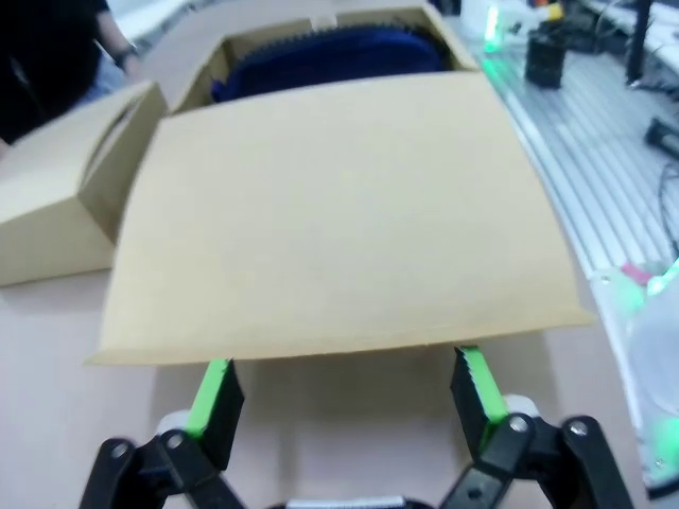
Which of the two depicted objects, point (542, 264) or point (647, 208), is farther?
point (647, 208)

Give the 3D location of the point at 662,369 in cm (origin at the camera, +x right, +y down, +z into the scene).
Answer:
(29.5, 10.0, 25.1)

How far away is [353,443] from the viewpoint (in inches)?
7.46

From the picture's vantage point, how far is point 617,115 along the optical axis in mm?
544

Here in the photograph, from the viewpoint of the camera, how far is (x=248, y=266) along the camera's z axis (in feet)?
0.546

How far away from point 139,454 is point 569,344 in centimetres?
22.6

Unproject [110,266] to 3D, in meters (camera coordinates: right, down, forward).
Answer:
(-0.196, 0.006, 0.290)

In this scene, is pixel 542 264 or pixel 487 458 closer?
pixel 487 458

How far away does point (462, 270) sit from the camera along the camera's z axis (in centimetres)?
14.7

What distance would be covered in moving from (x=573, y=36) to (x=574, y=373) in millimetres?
948

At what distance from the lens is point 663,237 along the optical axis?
38.2 centimetres

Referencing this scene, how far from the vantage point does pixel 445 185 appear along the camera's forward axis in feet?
0.566

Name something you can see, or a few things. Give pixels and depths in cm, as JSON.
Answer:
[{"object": "pouch", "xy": [330, 54], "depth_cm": 28.0}]

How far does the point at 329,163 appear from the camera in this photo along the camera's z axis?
0.192 meters

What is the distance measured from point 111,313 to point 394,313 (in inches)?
5.29

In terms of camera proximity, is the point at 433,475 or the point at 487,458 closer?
the point at 487,458

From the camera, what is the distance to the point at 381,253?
0.158 metres

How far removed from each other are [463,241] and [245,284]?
0.308ft
